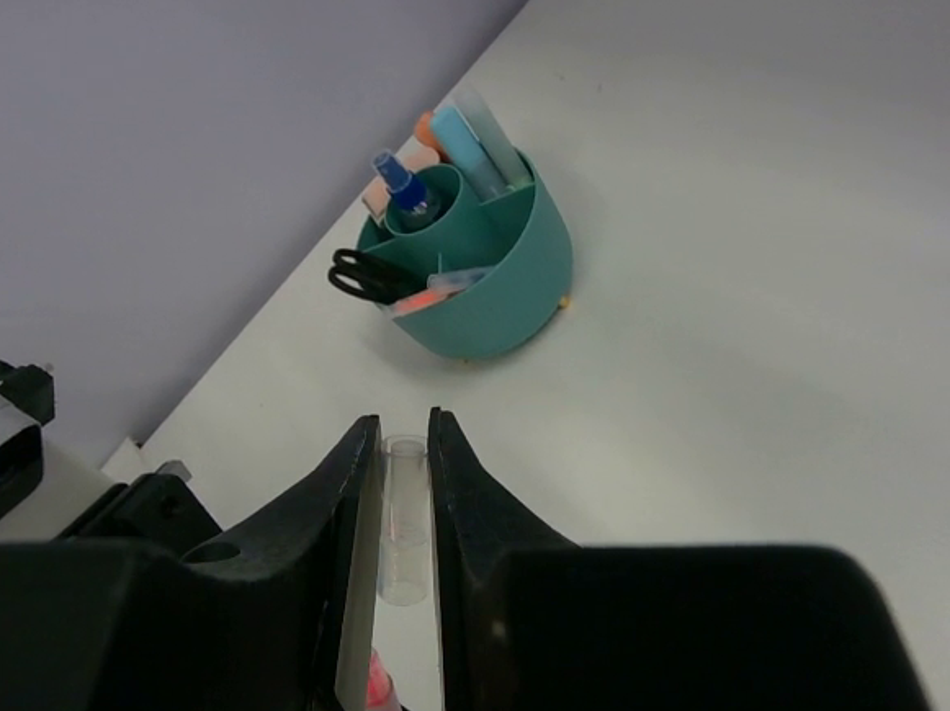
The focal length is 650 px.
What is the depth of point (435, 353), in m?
0.482
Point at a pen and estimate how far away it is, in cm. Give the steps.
Position in the image: (450, 128)
Edges: (438, 112), (495, 196)
Apparent size = √((495 − 438)² + (196 − 112)²) = 102 px
Actual size ≈ 6.9 cm
Depth = focal length × actual size / apparent size = 650 × 6.9 / 102 = 44.0 cm
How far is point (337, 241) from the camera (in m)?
0.676
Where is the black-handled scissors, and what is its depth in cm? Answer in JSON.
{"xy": [363, 275], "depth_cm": 45.5}
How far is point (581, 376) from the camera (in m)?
0.444
